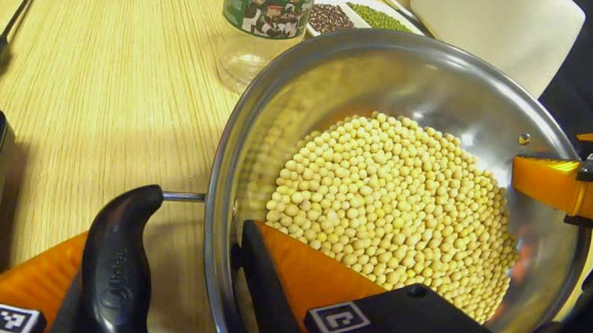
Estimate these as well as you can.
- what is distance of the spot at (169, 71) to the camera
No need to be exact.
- About 9 inches.
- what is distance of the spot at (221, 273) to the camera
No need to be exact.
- About 4 inches.
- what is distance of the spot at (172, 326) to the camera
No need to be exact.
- About 6 inches.
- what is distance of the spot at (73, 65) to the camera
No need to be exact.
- About 8 inches.
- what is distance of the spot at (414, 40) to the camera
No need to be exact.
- About 8 inches.
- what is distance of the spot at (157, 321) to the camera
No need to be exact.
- About 6 inches.
